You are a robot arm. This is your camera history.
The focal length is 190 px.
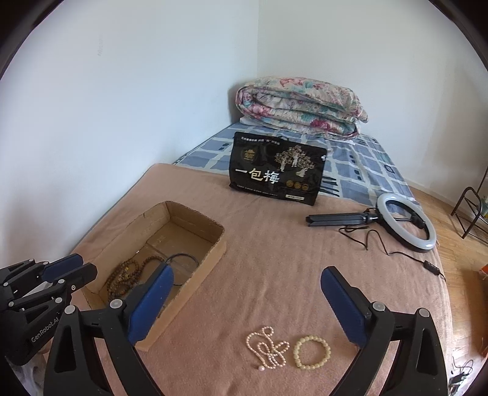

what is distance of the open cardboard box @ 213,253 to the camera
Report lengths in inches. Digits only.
11.9
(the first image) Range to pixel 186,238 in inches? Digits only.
14.8
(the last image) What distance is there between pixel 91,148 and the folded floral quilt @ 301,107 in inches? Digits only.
38.3
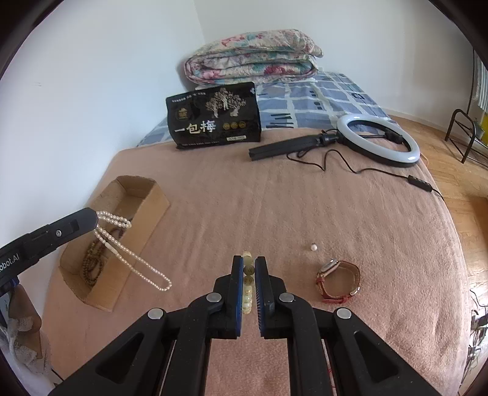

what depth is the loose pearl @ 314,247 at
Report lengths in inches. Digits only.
9.8
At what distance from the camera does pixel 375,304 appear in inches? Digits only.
7.2
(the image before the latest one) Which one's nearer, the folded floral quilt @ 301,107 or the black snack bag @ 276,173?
black snack bag
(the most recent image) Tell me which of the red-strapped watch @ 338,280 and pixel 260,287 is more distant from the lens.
red-strapped watch @ 338,280
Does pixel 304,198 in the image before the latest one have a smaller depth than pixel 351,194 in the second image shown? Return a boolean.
false
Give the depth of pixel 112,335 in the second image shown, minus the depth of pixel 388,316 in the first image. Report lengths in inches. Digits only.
5.8
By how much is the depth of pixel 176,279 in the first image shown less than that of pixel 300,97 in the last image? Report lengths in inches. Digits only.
13.9
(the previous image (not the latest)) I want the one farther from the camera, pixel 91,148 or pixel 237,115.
pixel 237,115
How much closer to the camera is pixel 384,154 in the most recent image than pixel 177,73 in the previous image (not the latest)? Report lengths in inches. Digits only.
8.2
